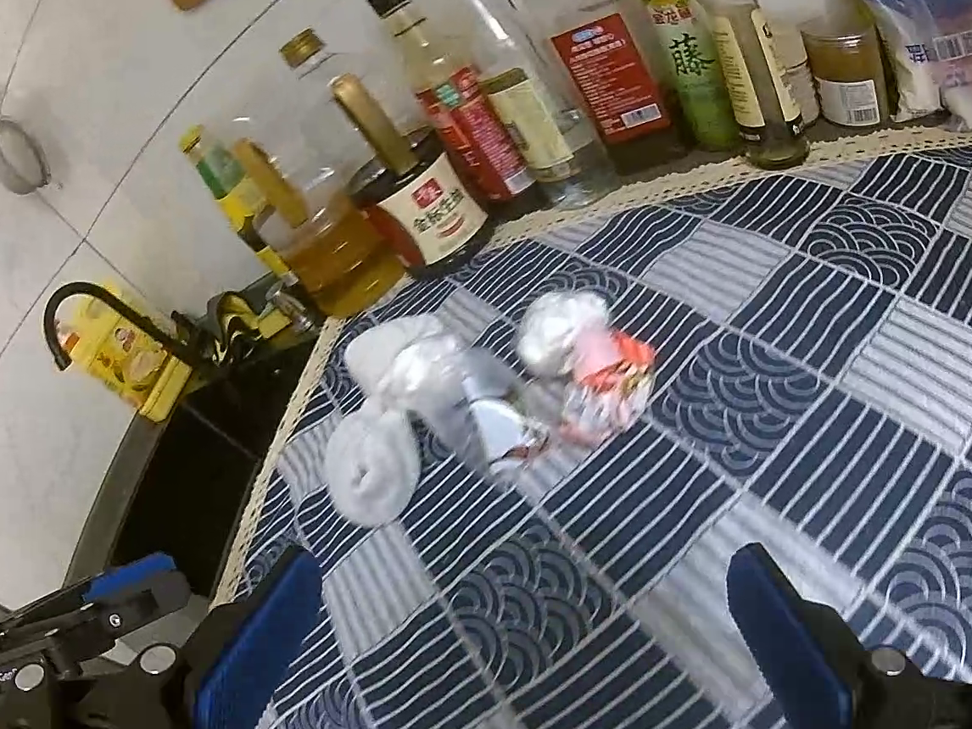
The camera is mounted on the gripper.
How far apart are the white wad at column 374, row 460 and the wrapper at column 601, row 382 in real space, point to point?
13.2 centimeters
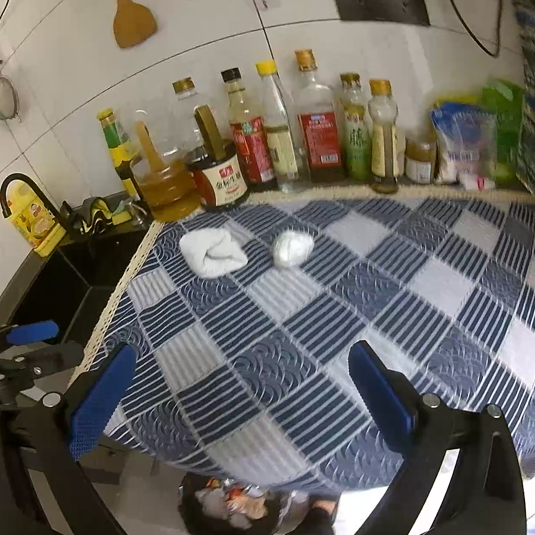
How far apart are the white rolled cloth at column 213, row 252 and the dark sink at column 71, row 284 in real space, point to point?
60.8 centimeters
